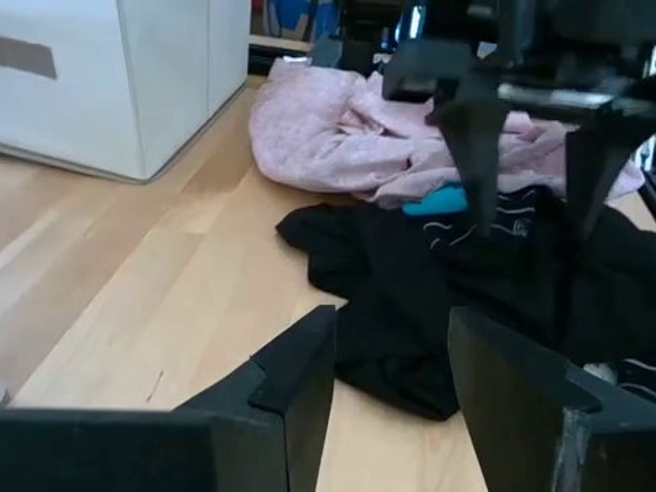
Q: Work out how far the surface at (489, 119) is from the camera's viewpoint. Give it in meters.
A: 0.228 meters
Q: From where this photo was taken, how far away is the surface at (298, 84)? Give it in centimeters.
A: 52.6 centimeters
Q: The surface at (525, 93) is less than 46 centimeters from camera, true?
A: yes
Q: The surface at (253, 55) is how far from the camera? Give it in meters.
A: 0.690 meters
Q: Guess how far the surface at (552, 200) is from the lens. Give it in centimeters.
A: 30.8 centimeters
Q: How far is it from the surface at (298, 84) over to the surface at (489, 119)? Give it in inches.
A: 13.6 inches
